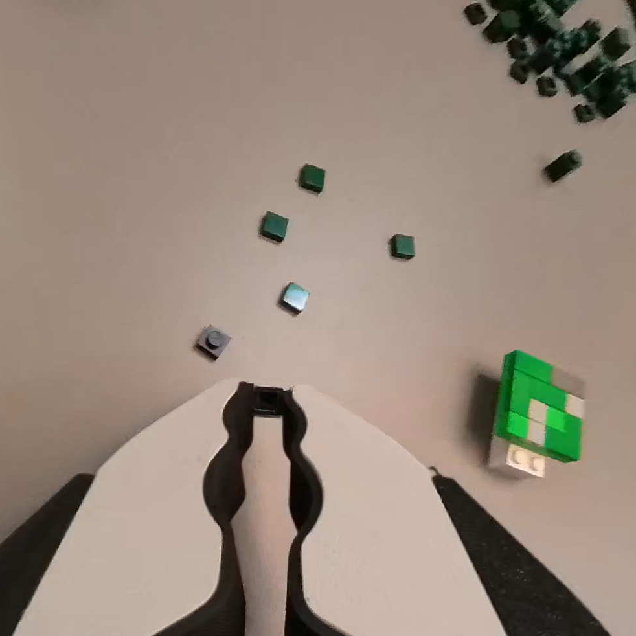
Point (315,315) vs point (135,456): is the first one nearer the camera? Answer in JSON.
Answer:
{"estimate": false}
How far do you reckon point (315,315) is from point (71,260)? Give it in inches. Answer in JSON.
Answer:
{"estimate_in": 3.1}
Depth estimate for point (208,538), please. Give it in inches. Answer in JSON.
Answer:
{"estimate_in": 2.9}
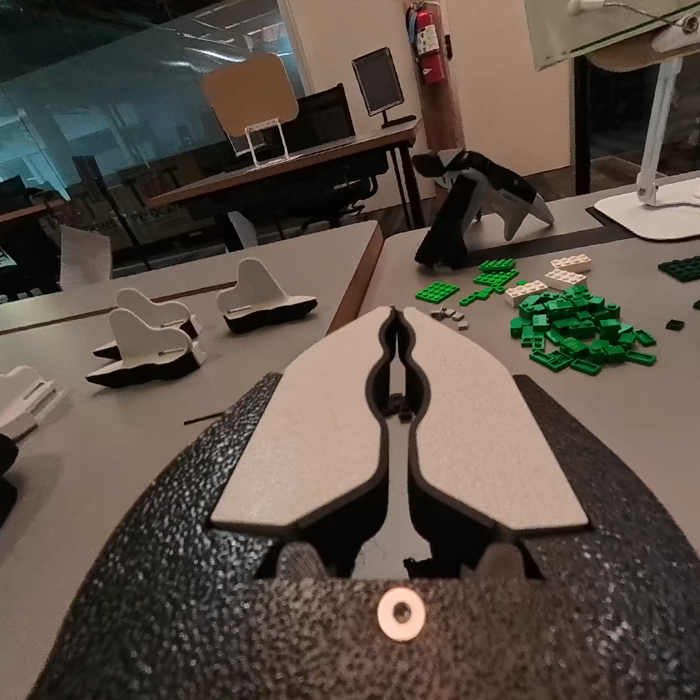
Point (45,392) vs point (558,369): is the first one nearer the camera? Answer in JSON.
Answer:
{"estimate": false}
How far do you reckon point (549,428) is from point (45,392)? Give it in inches. Answer in JSON.
Answer:
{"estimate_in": 15.3}
Depth estimate for point (549,428), please. Give it in inches. Answer in JSON.
Answer:
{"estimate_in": 3.0}
